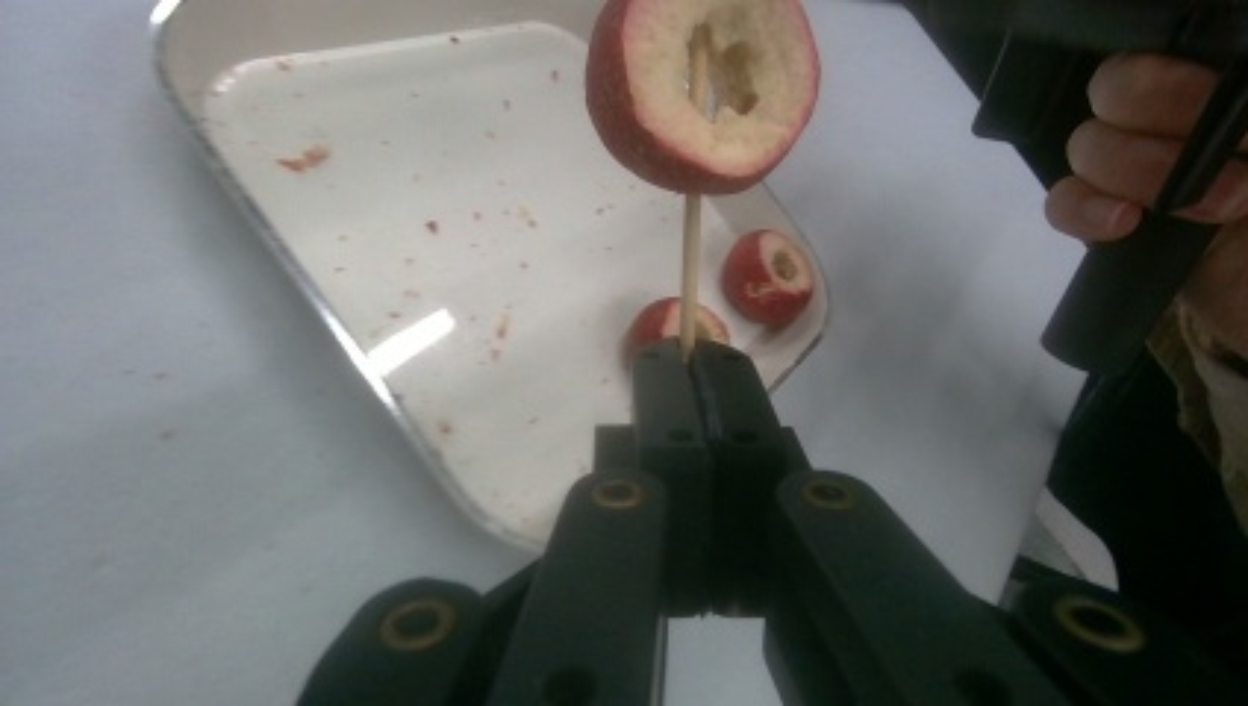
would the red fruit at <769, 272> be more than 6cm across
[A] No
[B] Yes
[A] No
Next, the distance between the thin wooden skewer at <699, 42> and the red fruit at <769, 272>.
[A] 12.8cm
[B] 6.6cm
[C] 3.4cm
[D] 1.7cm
[A] 12.8cm
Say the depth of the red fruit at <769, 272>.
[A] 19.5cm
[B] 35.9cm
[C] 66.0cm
[A] 19.5cm
